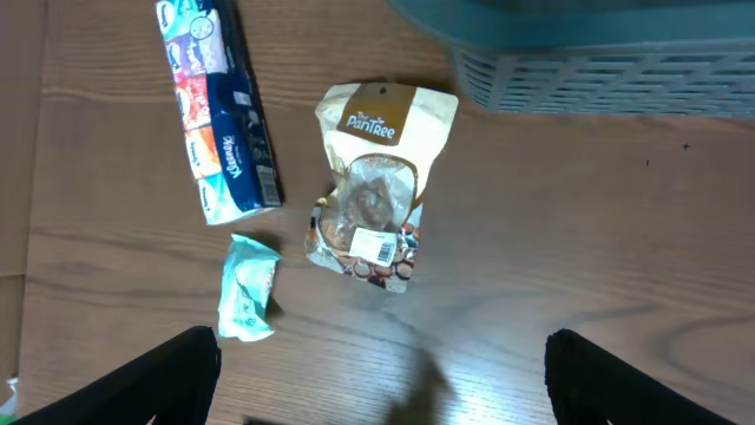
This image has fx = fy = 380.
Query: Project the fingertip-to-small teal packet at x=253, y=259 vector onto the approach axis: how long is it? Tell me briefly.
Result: Still 0.288 metres.
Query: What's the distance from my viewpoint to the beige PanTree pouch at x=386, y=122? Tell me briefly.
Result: 0.390 metres or so.
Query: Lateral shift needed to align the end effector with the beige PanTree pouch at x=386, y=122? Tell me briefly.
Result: Should be 0.006 metres to the right.
